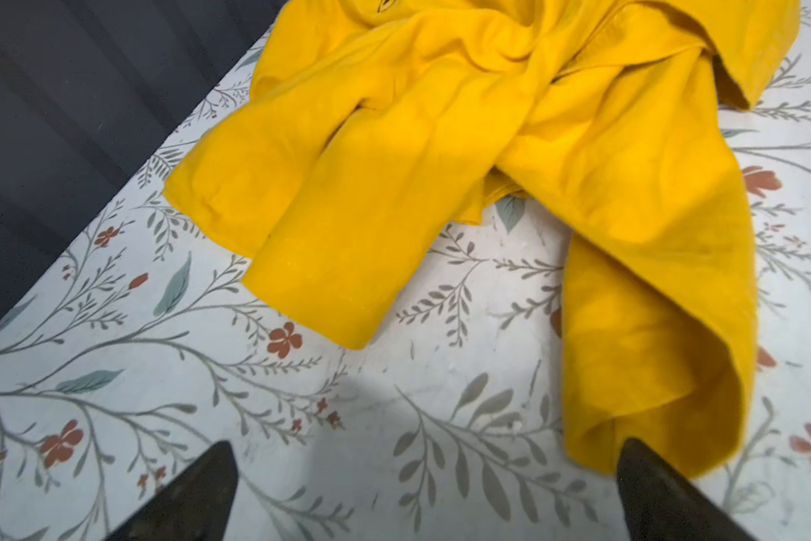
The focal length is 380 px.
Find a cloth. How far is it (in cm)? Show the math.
Position in the image: (533, 60)
Edges: (220, 125), (744, 192)
Span in pixels = sqrt((744 - 220)^2 + (192 - 125)^2) = 528 px
Real span: about 21.4 cm
Distance from the camera = focal length * real span / span in pixels = 380 * 21.4 / 528 = 15.4 cm
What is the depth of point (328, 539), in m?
0.114
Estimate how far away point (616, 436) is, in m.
0.109
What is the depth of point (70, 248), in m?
0.212
